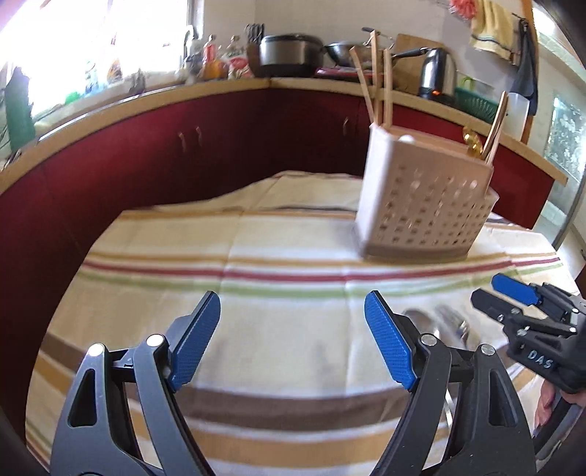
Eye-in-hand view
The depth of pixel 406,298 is 21.7 centimeters.
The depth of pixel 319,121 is 72.4 centimeters.
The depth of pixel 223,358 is 16.4 centimeters.
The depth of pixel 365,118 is 63.1 centimeters.
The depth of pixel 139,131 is 40.4 centimeters.
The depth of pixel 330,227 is 30.6 centimeters.
